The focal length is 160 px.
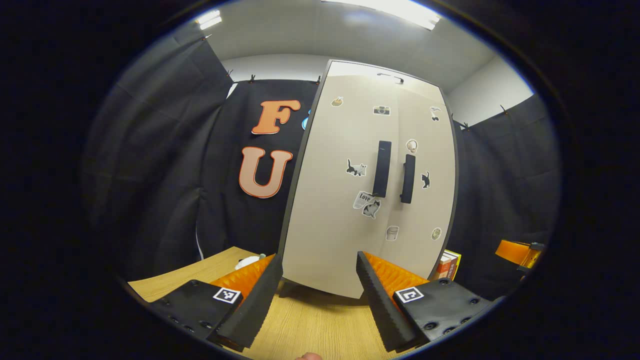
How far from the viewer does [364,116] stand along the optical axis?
413 mm

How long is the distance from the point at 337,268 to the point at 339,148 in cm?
35.3

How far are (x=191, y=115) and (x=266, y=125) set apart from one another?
490mm

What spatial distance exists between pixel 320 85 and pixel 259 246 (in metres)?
0.986

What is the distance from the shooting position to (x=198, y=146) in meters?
0.729

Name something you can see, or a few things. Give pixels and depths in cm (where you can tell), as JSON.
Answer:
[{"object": "cabinet", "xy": [370, 175], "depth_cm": 37.6}, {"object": "table", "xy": [320, 325]}, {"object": "sticker", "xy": [364, 200], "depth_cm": 37.0}]

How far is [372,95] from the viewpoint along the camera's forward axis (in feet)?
1.400

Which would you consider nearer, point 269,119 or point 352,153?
point 352,153

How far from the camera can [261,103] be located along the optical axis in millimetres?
907

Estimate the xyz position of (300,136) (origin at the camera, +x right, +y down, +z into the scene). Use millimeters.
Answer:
(-110, -297, 872)

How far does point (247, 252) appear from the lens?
0.793 meters

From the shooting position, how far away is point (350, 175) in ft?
1.267

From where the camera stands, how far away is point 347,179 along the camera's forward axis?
0.386m

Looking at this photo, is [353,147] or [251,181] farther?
[251,181]

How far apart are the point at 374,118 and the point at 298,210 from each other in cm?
35.8

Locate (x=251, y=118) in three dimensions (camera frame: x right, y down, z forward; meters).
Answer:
(-0.438, -0.473, 0.892)

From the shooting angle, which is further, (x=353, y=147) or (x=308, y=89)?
(x=308, y=89)

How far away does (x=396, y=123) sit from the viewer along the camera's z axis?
0.395 m
